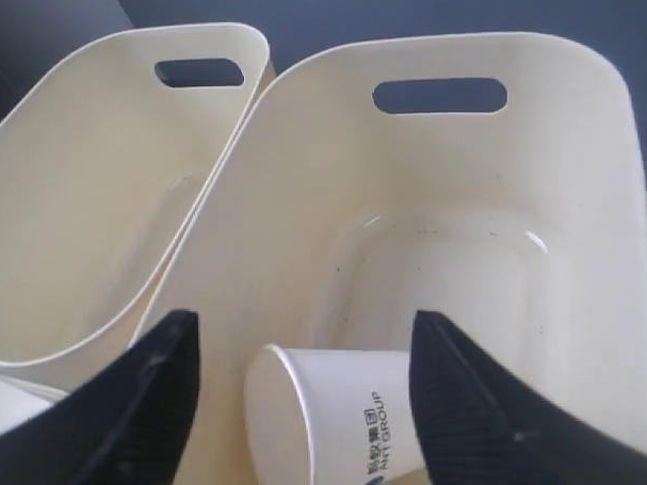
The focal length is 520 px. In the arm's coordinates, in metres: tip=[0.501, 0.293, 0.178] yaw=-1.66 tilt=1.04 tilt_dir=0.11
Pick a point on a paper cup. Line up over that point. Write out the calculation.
Paper cup: at (352, 439)
Going straight down, the gripper lands at: (398, 463)
Gap right in the picture ≈ -0.015 m
Gap up in the picture ≈ 0.006 m
Picture right, in the arm's axes = (cos(yaw), sin(yaw)) = (cos(-1.66), sin(-1.66)) = (-0.089, -0.996)
Picture up, in the arm's axes = (-sin(yaw), cos(yaw)) = (0.996, -0.089)
Move = gap right * picture right + gap up * picture up = -0.015 * (-0.089, -0.996) + 0.006 * (0.996, -0.089) = (0.007, 0.014) m
Target = tip + move = (0.501, 0.293) + (0.007, 0.014) = (0.508, 0.307) m
Length of the move = sqrt(0.007^2 + 0.014^2) = 0.016 m
Already lined up (within 0.02 m)? 0.016 < 0.02, so yes
